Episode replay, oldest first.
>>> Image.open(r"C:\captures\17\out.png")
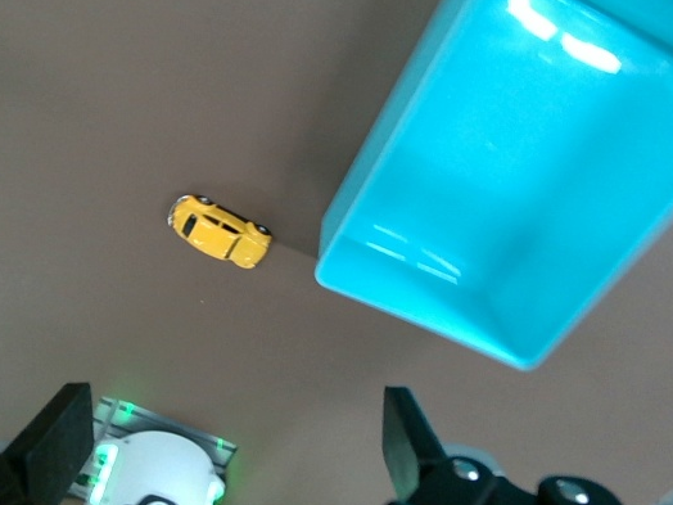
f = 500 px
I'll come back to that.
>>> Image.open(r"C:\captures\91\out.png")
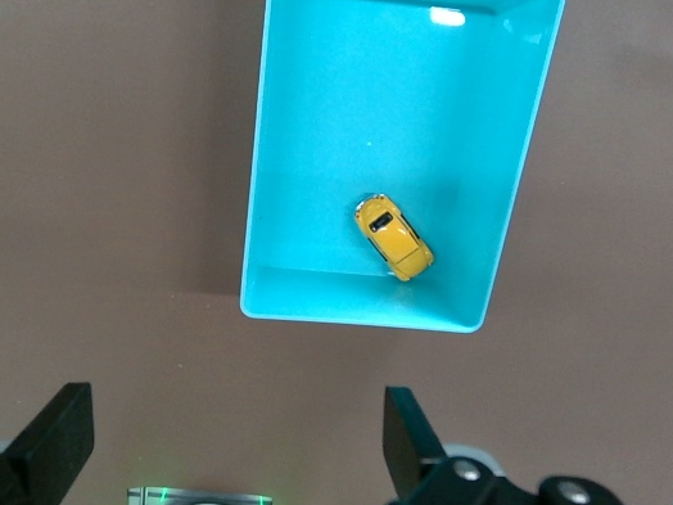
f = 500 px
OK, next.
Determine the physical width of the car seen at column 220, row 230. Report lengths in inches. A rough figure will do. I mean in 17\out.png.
2 in

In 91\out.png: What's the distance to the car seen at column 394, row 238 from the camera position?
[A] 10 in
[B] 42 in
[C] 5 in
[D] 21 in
D

